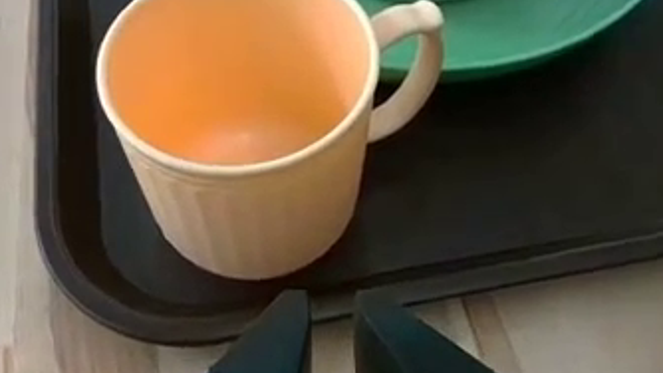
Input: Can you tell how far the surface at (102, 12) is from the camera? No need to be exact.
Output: 33 cm
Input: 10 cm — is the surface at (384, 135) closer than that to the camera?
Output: no
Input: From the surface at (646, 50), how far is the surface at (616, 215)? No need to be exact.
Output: 10 cm
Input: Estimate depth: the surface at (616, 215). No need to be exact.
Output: 27 cm
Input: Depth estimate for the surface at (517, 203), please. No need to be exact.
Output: 27 cm
